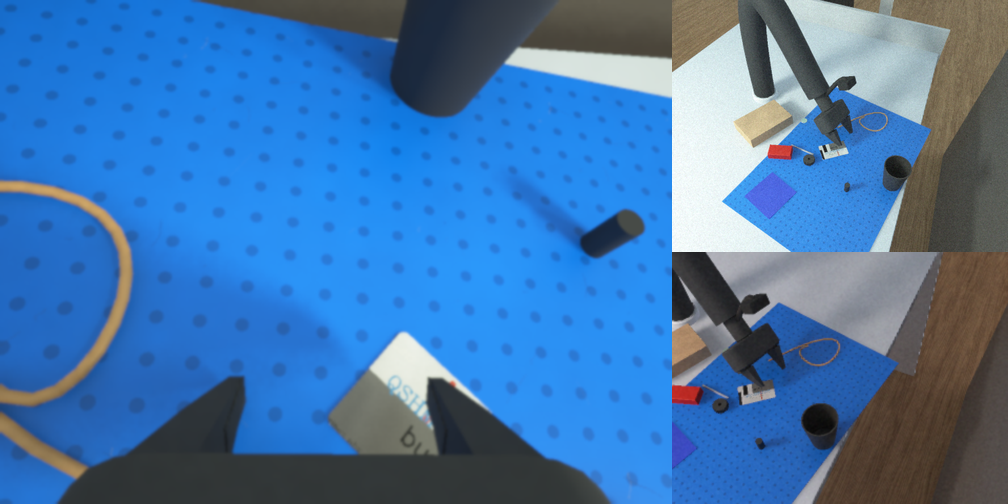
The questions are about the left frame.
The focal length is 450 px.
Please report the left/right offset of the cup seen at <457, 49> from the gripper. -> right 5.9 cm
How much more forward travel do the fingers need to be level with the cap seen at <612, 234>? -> 7.2 cm
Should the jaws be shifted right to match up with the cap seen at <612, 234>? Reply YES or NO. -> YES
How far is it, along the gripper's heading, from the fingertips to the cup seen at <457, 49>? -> 9.0 cm
